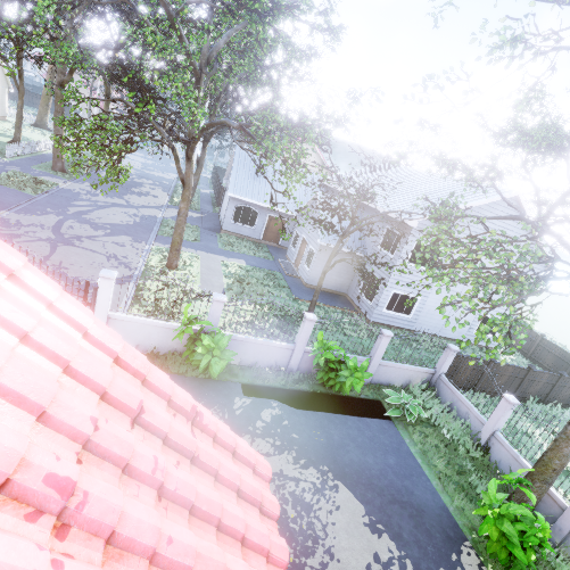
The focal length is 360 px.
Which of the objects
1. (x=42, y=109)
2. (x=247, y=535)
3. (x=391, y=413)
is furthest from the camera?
(x=42, y=109)

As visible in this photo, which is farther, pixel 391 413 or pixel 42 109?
pixel 42 109

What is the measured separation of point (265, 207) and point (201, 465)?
26.6m

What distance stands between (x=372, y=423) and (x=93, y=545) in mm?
11543

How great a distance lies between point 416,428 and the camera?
13006 millimetres

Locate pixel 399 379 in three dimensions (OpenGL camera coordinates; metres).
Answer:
(4.90, -4.02, -15.07)

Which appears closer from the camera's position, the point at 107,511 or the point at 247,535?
the point at 107,511

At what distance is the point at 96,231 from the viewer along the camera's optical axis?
21.1m

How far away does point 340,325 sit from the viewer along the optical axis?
1910 cm

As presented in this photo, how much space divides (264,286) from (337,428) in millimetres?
10949

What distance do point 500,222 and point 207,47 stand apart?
55.3 feet

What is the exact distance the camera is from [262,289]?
802 inches

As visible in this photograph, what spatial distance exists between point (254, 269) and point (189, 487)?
19964mm

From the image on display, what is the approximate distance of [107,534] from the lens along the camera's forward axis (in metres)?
2.36

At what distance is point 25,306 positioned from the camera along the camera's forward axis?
3068mm

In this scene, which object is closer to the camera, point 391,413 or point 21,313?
point 21,313

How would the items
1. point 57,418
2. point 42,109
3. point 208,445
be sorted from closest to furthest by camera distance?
1. point 57,418
2. point 208,445
3. point 42,109

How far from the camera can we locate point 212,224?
29872 millimetres

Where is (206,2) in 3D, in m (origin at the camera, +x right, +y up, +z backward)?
(-2.55, 9.26, -12.57)

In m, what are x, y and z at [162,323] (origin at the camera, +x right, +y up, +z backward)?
(-3.94, -1.27, -11.89)

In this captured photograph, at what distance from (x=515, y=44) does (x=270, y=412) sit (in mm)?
10633

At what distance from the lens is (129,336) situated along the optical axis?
11846 mm

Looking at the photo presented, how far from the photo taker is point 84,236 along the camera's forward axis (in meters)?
19.9
